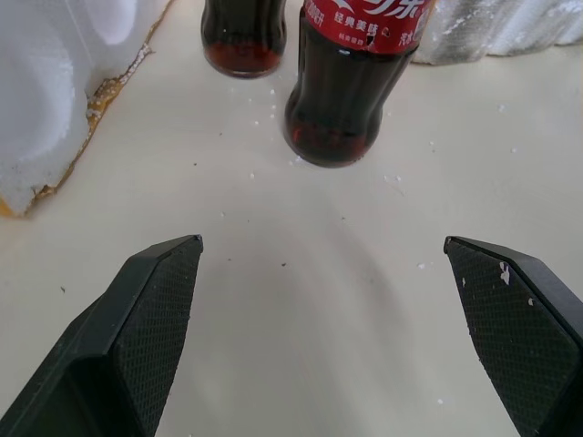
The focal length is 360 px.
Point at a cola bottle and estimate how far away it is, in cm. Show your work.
Location: (241, 31)
Edge pixels: (202, 39), (285, 39)
Size in pixels = 285 - 202 = 83 px
True size ≈ 5.5 cm
Distance = focal length * true size / size in pixels = 360 * 5.5 / 83 = 23.9 cm
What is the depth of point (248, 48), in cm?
23.1
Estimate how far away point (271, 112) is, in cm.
23.5
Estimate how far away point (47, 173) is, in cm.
18.5
